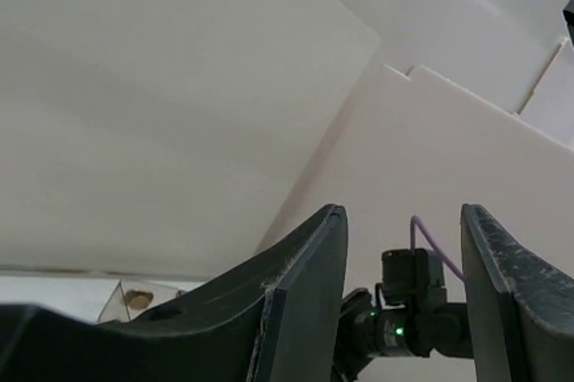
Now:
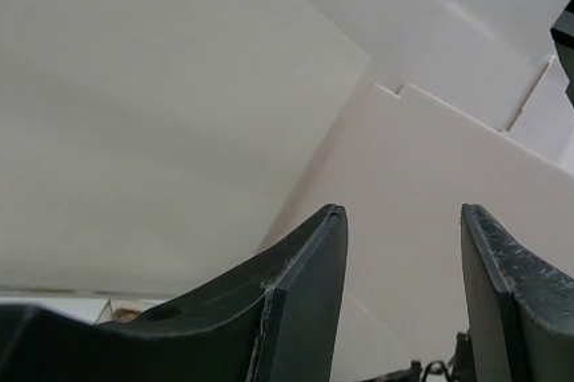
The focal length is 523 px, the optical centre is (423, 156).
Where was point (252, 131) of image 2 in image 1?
[261, 112]
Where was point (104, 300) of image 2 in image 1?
[115, 281]
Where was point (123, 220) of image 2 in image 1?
[133, 201]
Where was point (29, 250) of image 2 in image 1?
[41, 231]
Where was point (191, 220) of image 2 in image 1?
[200, 201]
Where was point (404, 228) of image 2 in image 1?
[413, 211]
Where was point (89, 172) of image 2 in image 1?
[99, 153]
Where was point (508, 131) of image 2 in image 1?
[519, 113]
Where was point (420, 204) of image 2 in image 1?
[429, 187]
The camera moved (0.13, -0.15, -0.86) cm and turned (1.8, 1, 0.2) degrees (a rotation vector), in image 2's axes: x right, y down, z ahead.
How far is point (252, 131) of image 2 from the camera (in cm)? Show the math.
Same point in image 1: (261, 112)
Lens distortion: small
With the camera's turn undone = (261, 112) rotated by (-1.8, -1, -0.2) degrees = (251, 129)
Parallax in y = 129 − 131 = -2 px, too small to triangulate
Depth by eye ≈ 88.8 cm
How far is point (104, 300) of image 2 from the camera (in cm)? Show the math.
Same point in image 1: (115, 281)
Lens distortion: small
With the camera's turn undone = (115, 281) rotated by (-1.8, -1, -0.2) degrees = (100, 301)
Parallax in x = 100 − 104 = -4 px, too small to triangulate
Depth by eye ≈ 78.0 cm
